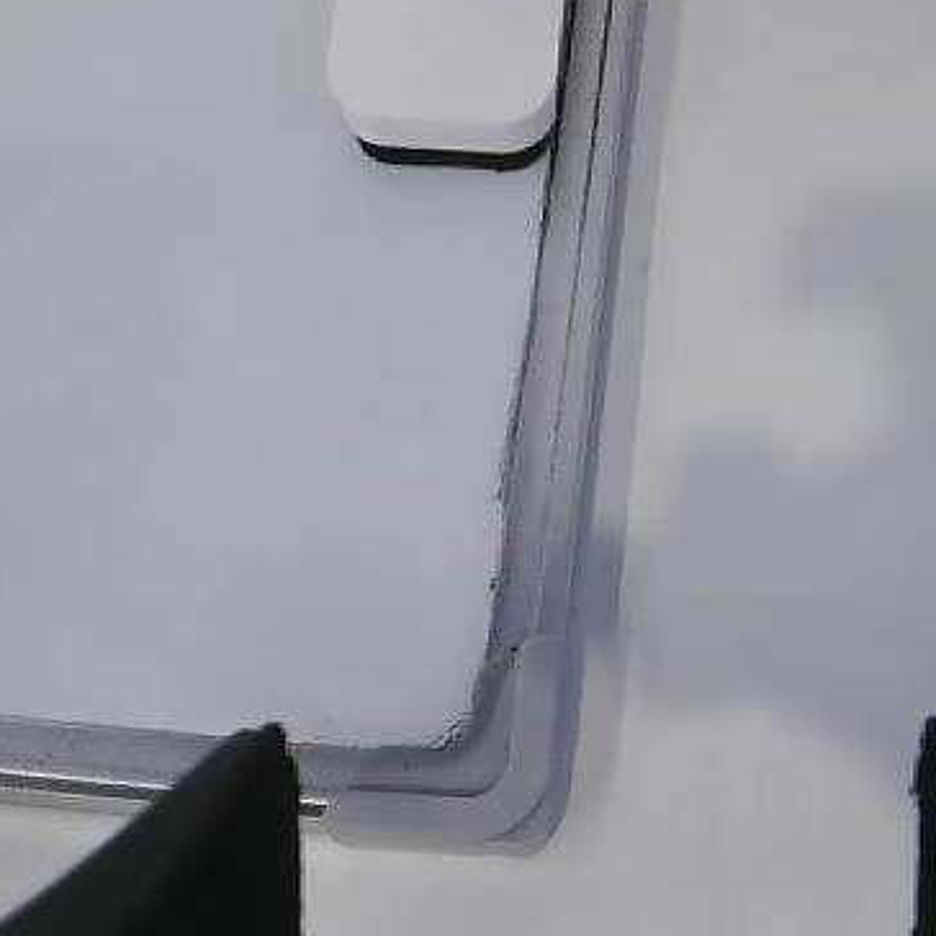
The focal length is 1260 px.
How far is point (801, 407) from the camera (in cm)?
33.4
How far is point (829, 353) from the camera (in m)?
0.341
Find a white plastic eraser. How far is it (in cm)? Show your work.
Pixel: (443, 57)
Edge pixels: (330, 64), (559, 64)
Apparent size = 559 − 330 = 229 px
Actual size ≈ 6.1 cm
Depth = focal length × actual size ÷ apparent size = 1260 × 6.1 ÷ 229 = 33.6 cm
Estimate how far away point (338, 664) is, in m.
0.298
